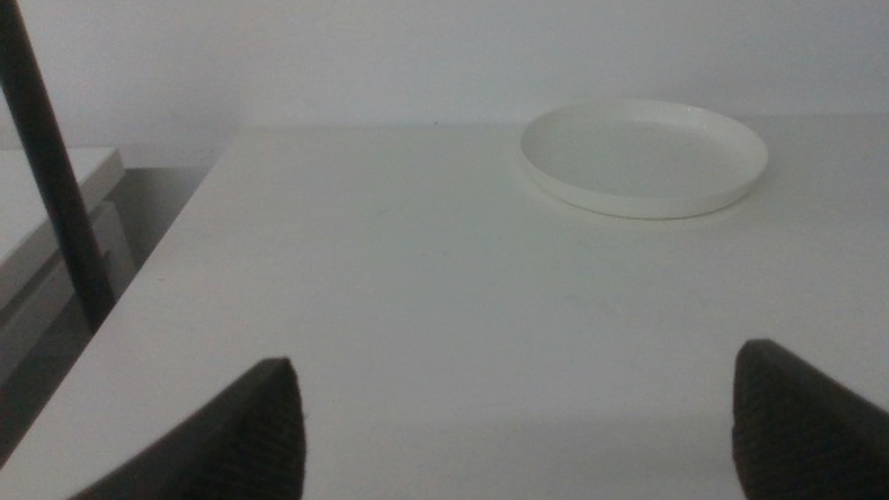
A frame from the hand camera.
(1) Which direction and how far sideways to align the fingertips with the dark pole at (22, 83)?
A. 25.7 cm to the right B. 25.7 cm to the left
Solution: B
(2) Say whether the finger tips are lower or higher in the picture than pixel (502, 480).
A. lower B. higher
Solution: B
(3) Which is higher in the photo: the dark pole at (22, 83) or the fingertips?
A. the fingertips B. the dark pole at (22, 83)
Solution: B
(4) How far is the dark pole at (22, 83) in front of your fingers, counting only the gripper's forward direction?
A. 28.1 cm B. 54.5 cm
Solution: A
